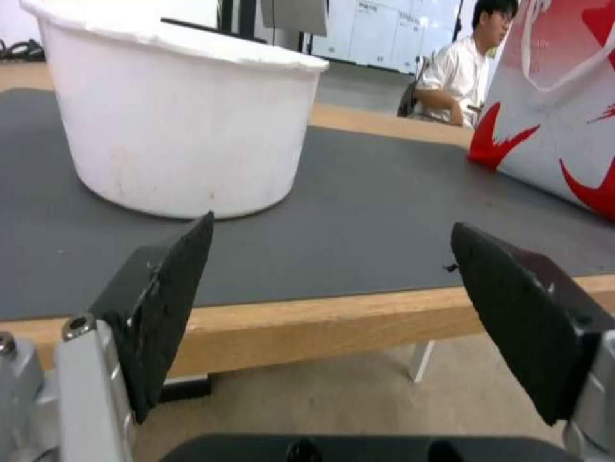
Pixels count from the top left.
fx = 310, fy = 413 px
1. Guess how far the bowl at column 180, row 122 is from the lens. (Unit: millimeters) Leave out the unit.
215
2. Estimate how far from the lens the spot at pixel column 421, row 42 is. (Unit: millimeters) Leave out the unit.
3111
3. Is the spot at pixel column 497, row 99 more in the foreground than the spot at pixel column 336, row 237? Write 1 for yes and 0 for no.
0
